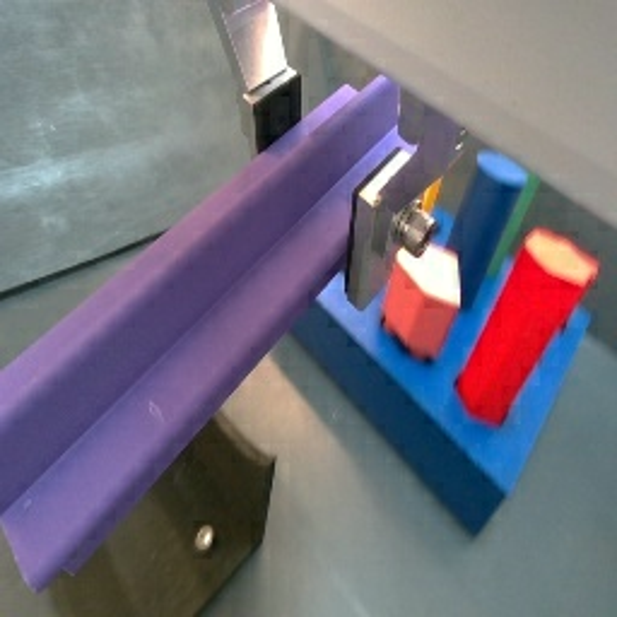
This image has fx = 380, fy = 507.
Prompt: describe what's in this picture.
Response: a gripper is holding a long purple plastic piece with a grooved shape over a grey surface, next to a blue board with red, salmon, blue, green and orange pegs standing on it.

Prompt: Find the depth of the spot at pixel (360, 114). Measure in millimetres.
Response: 153 mm

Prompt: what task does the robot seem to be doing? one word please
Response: insertion

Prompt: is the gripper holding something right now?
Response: yes, a long purple piece

